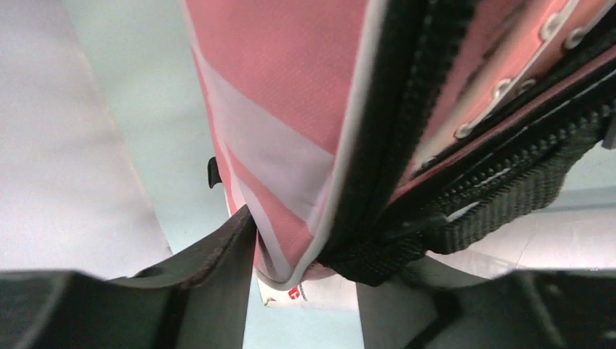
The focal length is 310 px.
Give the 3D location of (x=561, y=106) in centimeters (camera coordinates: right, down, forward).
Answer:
(5.8, -1.6, 7.1)

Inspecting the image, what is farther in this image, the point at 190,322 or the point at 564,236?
the point at 564,236

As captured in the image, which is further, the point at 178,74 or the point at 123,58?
the point at 123,58

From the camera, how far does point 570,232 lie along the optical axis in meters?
0.19

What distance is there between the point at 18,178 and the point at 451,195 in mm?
454

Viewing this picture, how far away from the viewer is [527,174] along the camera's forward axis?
7.8 centimetres

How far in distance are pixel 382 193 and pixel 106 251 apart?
0.45 m

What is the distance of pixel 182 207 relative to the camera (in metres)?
0.40

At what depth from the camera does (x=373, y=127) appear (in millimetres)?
66

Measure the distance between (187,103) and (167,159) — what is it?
92 mm

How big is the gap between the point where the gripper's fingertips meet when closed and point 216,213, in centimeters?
24.6

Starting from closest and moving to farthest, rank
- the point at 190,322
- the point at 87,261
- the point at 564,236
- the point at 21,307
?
1. the point at 21,307
2. the point at 190,322
3. the point at 564,236
4. the point at 87,261

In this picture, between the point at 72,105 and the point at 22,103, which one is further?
the point at 72,105

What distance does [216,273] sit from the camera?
80mm

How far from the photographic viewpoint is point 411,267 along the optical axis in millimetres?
81

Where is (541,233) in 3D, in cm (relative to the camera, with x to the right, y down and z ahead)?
(14.7, 3.7, 19.6)

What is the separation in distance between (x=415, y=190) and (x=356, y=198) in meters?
0.02

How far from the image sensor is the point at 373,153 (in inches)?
2.78

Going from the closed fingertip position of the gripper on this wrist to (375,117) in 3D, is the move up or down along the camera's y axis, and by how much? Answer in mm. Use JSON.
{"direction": "up", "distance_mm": 30}

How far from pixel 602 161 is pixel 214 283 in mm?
206

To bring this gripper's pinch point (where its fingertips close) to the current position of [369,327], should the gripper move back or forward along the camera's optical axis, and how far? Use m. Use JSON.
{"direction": "back", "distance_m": 0.045}

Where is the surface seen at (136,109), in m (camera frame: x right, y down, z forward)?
(-0.213, -0.081, 0.380)

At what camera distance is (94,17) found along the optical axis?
358 mm

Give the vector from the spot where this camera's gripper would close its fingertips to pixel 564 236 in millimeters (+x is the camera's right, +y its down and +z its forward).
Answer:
(159, 20, 40)

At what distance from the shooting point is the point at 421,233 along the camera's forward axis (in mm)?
83

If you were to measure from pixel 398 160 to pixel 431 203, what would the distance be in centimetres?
1.9

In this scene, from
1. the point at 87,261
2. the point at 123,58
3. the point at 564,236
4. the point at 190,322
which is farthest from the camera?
the point at 87,261
